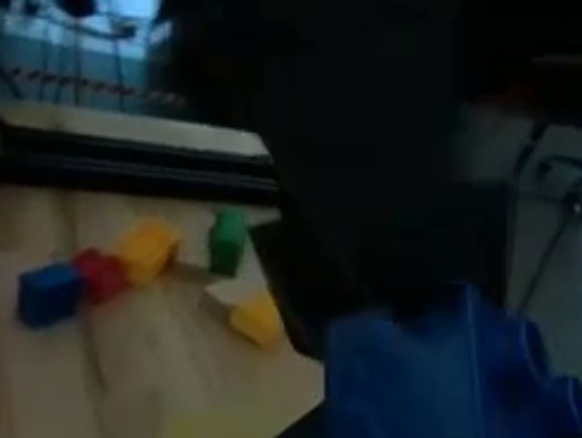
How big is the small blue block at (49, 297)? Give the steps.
Actual span ≈ 3.8 cm
Edges: (49, 266), (49, 325)
Span in pixels = 325 - 266 = 59 px
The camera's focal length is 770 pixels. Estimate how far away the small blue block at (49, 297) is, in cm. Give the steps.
Depth = focal length * actual span / span in pixels = 770 * 3.8 / 59 = 49.6 cm
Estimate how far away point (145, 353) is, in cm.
50.0
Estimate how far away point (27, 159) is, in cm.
63.0
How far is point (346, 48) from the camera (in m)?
0.099
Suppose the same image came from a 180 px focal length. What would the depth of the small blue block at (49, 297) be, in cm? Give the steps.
Depth = focal length * actual span / span in pixels = 180 * 3.8 / 59 = 11.6 cm
